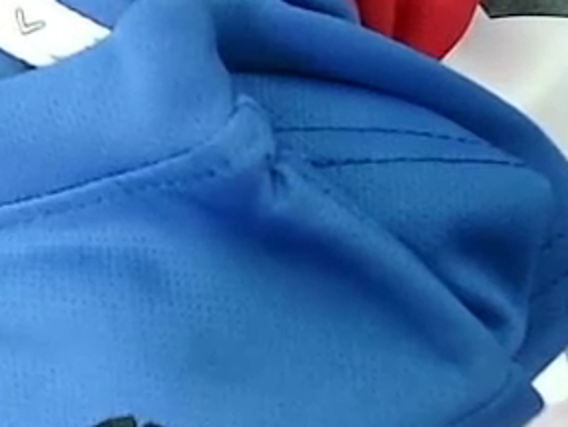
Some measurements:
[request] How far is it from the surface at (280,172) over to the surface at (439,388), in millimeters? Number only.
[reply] 39
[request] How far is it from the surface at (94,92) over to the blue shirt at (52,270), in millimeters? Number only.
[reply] 29
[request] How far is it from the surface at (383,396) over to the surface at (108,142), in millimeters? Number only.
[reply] 55
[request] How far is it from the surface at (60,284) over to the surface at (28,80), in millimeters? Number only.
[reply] 31
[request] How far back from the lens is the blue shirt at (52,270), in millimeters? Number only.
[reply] 139
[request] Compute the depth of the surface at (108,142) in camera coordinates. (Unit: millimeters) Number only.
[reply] 132
